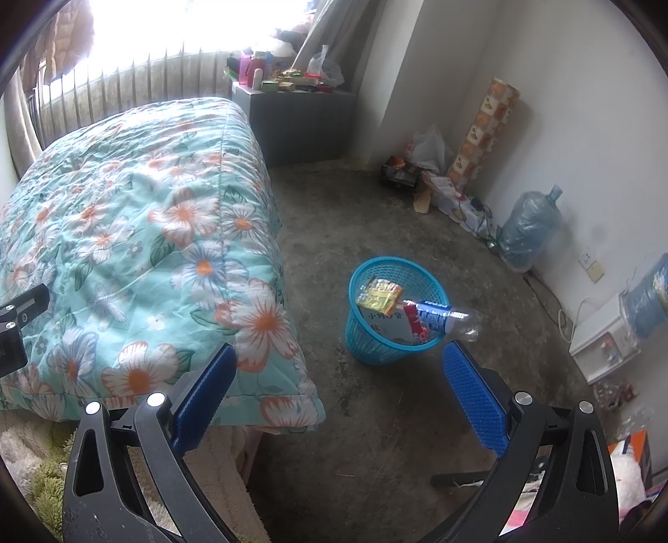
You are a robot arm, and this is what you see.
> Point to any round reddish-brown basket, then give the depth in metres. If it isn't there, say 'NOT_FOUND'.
NOT_FOUND
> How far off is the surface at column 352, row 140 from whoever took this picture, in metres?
1.359
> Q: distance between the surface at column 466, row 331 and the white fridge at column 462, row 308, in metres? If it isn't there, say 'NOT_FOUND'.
NOT_FOUND
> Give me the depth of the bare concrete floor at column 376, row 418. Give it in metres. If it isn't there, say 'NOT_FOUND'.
0.591
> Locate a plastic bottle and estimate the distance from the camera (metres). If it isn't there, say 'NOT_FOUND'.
column 447, row 320, 0.495 metres
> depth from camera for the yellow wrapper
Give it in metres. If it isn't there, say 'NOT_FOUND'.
0.569
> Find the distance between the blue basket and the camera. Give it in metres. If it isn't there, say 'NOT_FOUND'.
0.549
